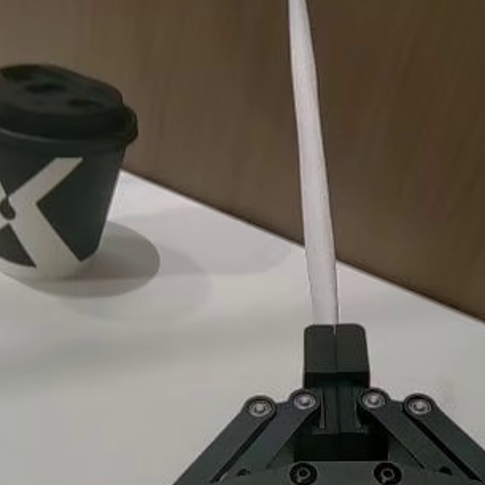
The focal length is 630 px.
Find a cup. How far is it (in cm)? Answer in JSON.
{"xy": [53, 128], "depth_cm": 31.7}
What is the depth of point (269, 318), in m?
0.389
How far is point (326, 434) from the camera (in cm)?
14.3
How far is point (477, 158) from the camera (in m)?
0.413
